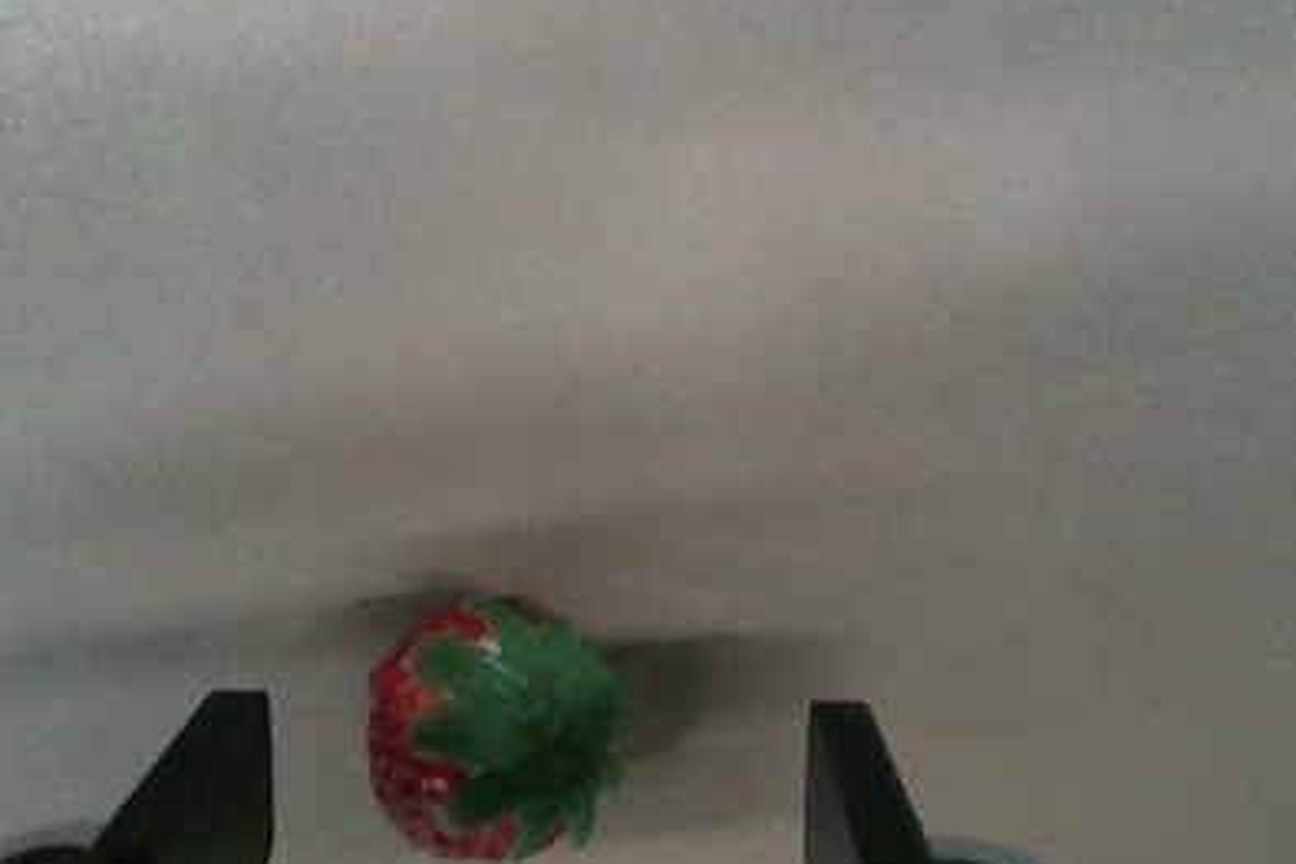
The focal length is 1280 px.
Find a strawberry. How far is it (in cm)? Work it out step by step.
Position in the image: (493, 730)
Endpoints: (496, 598), (496, 859)
Span in the image = 859 - 598 = 261 px
Actual span ~ 2.9 cm
Distance from the camera = focal length * actual span / span in the image = 1280 * 2.9 / 261 = 14.2 cm
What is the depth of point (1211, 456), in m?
0.162
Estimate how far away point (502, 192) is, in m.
0.154
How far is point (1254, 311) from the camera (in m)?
0.156
